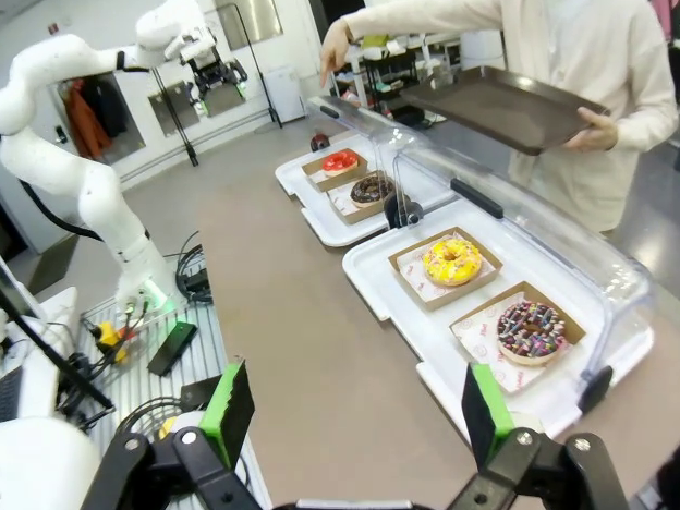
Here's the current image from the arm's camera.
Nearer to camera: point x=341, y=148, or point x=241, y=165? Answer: In this photo, of point x=341, y=148 and point x=241, y=165, the one closer to the camera is point x=341, y=148.
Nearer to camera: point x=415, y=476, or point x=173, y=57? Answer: In this photo, of point x=415, y=476 and point x=173, y=57, the one closer to the camera is point x=415, y=476.
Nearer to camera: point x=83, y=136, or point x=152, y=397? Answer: In this photo, of point x=83, y=136 and point x=152, y=397, the one closer to the camera is point x=152, y=397.
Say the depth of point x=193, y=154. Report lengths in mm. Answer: The z-distance from the camera to point x=193, y=154 is 4005 millimeters.
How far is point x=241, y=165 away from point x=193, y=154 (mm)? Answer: From point x=241, y=165 to point x=193, y=154 it is 877 millimeters.
